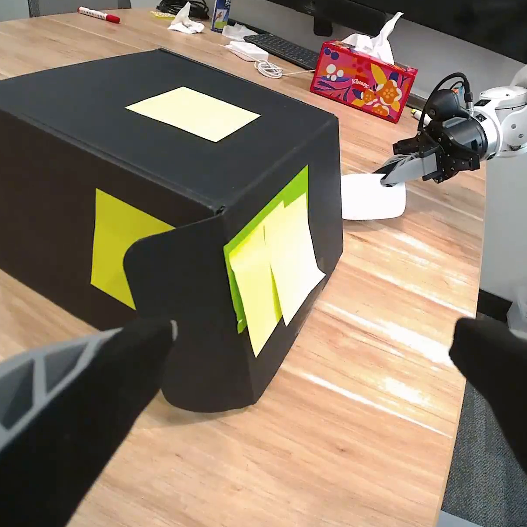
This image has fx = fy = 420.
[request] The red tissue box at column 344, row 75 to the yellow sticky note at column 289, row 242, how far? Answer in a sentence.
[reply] The yellow sticky note at column 289, row 242 lies at a distance from the red tissue box at column 344, row 75 of about 760 millimetres.
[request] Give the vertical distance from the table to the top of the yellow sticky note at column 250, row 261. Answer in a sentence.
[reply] Measured up from the table, the highest point of the yellow sticky note at column 250, row 261 is at 125 millimetres.
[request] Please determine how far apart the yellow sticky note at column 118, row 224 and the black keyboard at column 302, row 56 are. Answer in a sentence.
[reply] The direct distance between the yellow sticky note at column 118, row 224 and the black keyboard at column 302, row 56 works out to 1138 millimetres.
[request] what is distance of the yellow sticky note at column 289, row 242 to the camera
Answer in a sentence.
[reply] Relative to the camera, the yellow sticky note at column 289, row 242 sits at a depth of 307 millimetres.
